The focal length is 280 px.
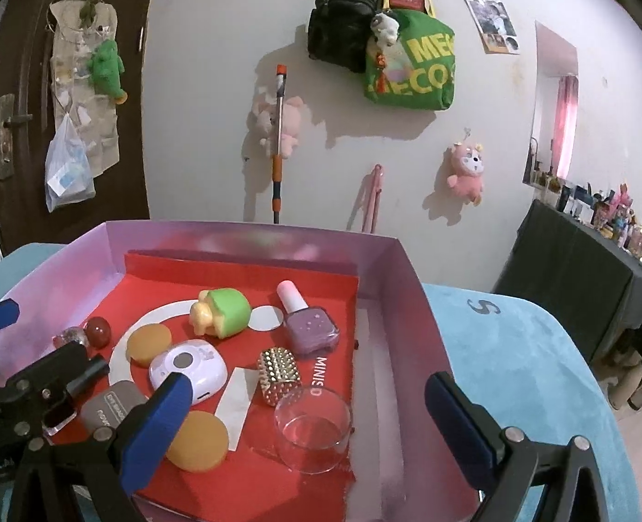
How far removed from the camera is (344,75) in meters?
0.918

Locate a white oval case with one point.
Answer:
(189, 370)

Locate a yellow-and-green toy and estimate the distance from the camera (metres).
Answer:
[220, 318], 0.194 metres

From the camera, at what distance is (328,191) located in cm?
114.8

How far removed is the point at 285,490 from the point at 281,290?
0.161 meters

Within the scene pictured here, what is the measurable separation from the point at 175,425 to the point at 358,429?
0.113m

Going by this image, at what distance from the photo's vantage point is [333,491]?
11.0 cm

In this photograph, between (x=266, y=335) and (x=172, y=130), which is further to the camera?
(x=172, y=130)

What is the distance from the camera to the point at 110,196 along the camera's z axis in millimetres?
920

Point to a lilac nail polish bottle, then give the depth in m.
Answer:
(309, 326), 0.200 m

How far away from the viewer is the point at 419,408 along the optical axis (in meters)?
0.132

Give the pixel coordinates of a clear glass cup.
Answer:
(312, 428)

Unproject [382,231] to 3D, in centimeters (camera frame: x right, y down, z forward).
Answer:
(26.7, -13.3, 121.0)

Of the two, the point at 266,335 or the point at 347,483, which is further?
the point at 266,335

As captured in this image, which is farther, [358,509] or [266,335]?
[266,335]

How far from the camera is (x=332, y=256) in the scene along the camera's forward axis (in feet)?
0.833

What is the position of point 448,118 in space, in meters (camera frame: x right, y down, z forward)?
(0.515, -0.588, 0.959)

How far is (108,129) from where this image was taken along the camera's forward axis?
774mm

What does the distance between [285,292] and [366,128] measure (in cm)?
97.6

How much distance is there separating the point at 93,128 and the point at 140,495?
1125mm

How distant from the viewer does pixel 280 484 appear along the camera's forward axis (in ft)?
0.369
